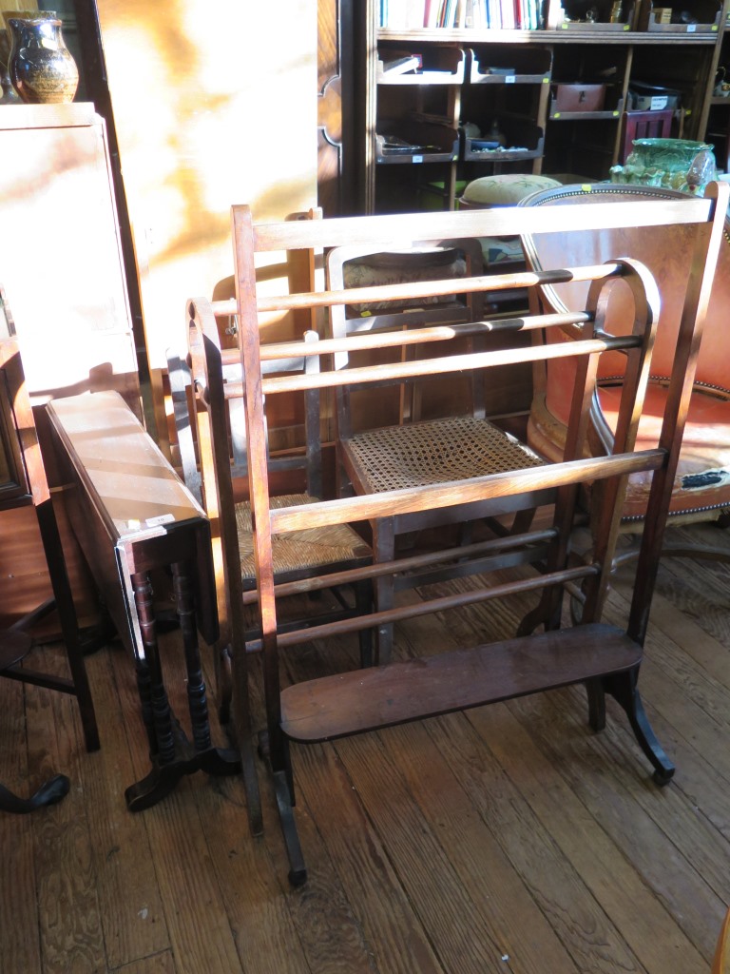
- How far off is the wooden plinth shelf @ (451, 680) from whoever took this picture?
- 1.98 meters
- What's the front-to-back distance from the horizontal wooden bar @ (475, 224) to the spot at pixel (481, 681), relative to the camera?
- 0.28 meters
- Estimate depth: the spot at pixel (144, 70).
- 2.22 meters
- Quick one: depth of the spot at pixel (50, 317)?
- 2.15 meters
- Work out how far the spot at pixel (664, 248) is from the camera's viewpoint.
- 2.49 meters
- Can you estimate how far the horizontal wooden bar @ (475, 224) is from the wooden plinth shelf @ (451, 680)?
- 0.76 meters
